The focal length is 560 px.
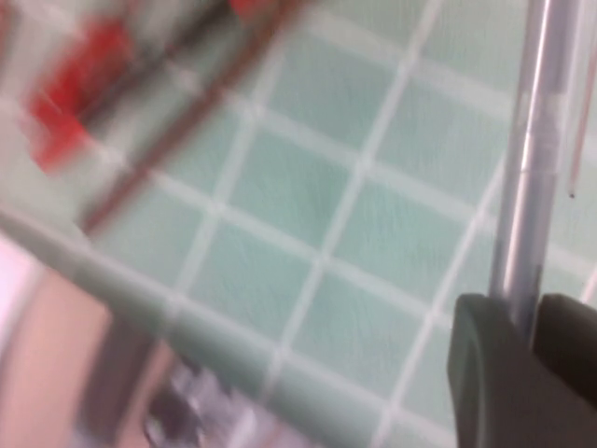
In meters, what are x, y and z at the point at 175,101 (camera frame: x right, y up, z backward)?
(-0.046, 0.052, -0.226)

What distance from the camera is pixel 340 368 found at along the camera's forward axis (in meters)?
0.228

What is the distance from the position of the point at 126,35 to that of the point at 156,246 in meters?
0.085

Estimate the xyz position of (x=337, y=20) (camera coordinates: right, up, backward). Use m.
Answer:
(0.017, 0.080, -0.216)

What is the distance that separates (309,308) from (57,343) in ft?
0.330

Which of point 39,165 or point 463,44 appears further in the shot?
point 39,165

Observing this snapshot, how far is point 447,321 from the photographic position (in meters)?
0.221

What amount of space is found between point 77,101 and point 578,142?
0.636 feet

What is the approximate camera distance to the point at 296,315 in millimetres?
229

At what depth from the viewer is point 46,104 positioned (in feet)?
0.745

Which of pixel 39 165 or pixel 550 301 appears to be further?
pixel 39 165

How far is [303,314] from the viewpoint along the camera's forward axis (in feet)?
0.750

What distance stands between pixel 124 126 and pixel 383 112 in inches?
4.11

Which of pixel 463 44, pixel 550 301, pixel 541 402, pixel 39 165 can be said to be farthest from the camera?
pixel 39 165

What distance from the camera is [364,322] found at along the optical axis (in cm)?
22.6

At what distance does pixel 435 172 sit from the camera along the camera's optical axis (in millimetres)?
219

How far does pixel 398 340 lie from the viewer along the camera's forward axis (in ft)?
0.738
